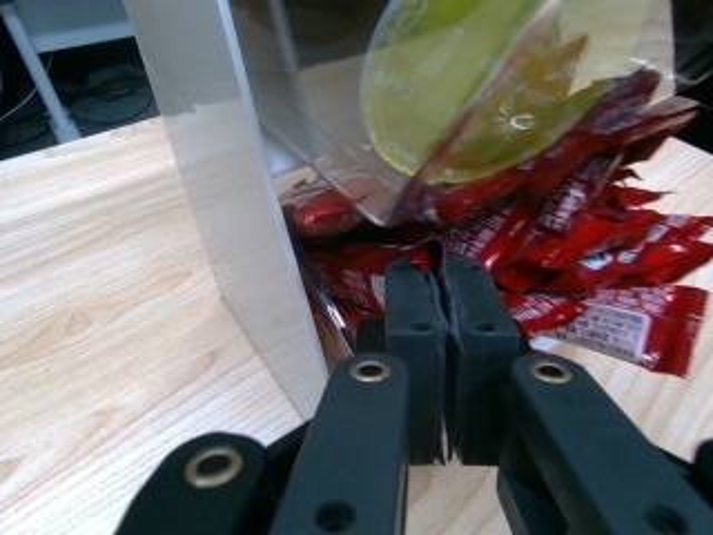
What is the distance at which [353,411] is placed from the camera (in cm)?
6.4

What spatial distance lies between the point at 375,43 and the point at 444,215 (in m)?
0.043

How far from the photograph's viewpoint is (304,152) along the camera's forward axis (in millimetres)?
109

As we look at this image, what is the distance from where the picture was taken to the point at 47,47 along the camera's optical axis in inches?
54.24

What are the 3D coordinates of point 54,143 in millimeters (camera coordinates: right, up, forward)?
(-896, 368, 1481)

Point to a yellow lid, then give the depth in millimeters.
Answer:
(457, 92), 75 millimeters

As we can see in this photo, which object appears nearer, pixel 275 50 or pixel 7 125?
pixel 275 50

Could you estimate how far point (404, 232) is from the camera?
111 millimetres

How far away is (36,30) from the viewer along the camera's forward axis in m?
1.347

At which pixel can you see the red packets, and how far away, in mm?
[582,248], 127 mm

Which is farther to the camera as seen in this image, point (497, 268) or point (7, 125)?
point (7, 125)

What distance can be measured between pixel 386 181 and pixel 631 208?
0.358 ft

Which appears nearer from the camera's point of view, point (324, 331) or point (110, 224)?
point (324, 331)

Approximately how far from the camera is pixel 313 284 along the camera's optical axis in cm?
13.1

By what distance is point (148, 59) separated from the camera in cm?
16.3

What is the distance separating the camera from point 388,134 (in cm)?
8.4

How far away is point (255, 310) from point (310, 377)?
0.143 ft

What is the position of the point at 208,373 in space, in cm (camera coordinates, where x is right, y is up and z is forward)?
(-6.7, -4.8, 22.5)

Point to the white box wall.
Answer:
(235,224)
